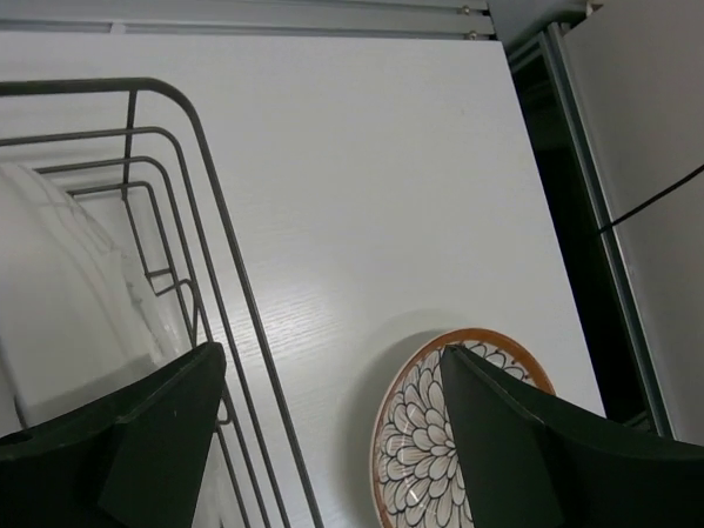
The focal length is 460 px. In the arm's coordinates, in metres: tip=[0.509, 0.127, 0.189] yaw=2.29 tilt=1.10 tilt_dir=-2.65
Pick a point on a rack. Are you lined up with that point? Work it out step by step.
Rack: pixel (185, 287)
Spot straight below the gripper: (219, 369)
Gap right in the picture ≈ -0.026 m
Gap up in the picture ≈ 0.056 m
Picture right, in the arm's axes = (cos(yaw), sin(yaw)) = (cos(2.29), sin(2.29)) = (-0.659, 0.752)
Picture up, in the arm's axes = (-sin(yaw), cos(yaw)) = (-0.752, -0.659)
Move = gap right × picture right + gap up × picture up = -0.026 × (-0.659, 0.752) + 0.056 × (-0.752, -0.659) = (-0.025, -0.056) m
Target = tip + move = (0.509, 0.127) + (-0.025, -0.056) = (0.484, 0.071) m
Length of the move = √((-0.025)² + (-0.056)²) = 0.061 m
Lined up (within 0.02 m)? 0.061 ≥ 0.02, so no
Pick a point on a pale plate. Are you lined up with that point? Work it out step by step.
Pale plate: pixel (423, 512)
Spot straight below the gripper: (219, 369)
Gap right in the picture ≈ 0.171 m
Gap up in the picture ≈ -0.117 m
Picture right, in the arm's axes = (cos(yaw), sin(yaw)) = (cos(2.29), sin(2.29)) = (-0.659, 0.752)
Picture up, in the arm's axes = (-sin(yaw), cos(yaw)) = (-0.752, -0.659)
Move = gap right × picture right + gap up × picture up = 0.171 × (-0.659, 0.752) + (-0.117) × (-0.752, -0.659) = (-0.025, 0.206) m
Target = tip + move = (0.509, 0.127) + (-0.025, 0.206) = (0.484, 0.333) m
Length of the move = √((-0.025)² + 0.206²) = 0.208 m
Lined up (within 0.02 m)? 0.208 ≥ 0.02, so no
